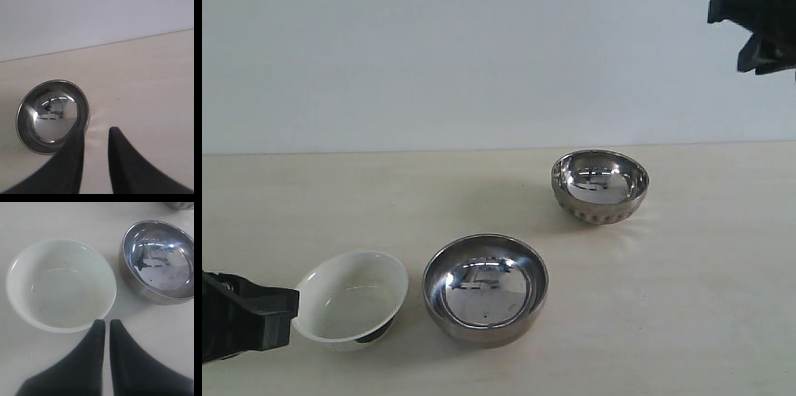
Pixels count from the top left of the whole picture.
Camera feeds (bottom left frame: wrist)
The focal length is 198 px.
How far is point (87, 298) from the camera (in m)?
0.285
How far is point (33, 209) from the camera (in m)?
0.358
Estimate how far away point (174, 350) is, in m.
0.290
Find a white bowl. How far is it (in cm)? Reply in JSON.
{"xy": [60, 285], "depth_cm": 28.2}
